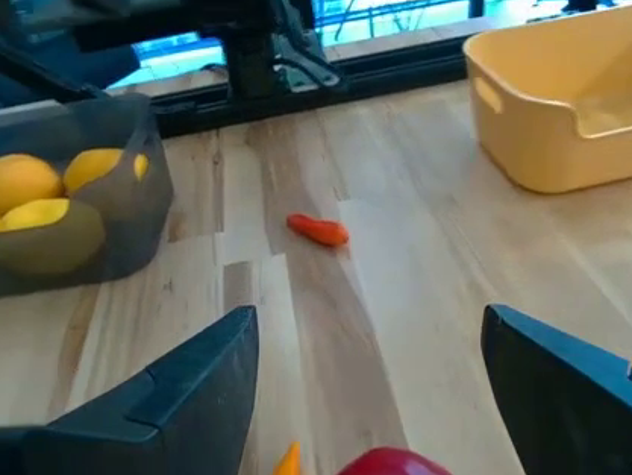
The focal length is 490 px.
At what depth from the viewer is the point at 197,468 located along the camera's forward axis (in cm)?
6.8

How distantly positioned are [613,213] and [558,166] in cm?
4.9

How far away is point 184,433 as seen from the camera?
0.063 m

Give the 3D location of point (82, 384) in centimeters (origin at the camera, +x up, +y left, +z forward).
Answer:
(-8.4, 13.3, 28.3)

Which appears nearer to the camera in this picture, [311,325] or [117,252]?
[311,325]

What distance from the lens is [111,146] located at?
1.378 ft

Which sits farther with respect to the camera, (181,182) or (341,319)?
(181,182)

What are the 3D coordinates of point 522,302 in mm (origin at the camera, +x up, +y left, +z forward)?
(-38, -119, 279)

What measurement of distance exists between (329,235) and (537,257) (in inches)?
5.32

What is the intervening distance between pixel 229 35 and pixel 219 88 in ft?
0.265

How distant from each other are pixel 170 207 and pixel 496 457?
308mm

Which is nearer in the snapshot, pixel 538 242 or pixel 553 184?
pixel 538 242

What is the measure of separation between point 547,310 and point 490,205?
0.103 meters

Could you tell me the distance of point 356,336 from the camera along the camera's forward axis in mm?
279

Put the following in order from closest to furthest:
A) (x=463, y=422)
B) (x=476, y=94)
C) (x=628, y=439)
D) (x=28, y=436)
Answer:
(x=28, y=436) → (x=628, y=439) → (x=463, y=422) → (x=476, y=94)

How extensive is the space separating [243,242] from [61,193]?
0.514ft

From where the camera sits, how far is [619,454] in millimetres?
62

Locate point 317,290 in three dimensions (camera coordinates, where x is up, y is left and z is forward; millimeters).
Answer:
(-34, -1, 312)

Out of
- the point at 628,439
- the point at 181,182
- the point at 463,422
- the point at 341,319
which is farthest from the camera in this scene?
the point at 181,182

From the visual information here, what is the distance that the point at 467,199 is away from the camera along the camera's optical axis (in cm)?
36.1

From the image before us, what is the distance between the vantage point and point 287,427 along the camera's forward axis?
0.796ft

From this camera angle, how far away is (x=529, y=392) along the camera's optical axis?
84 millimetres

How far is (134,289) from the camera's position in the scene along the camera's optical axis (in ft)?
1.116
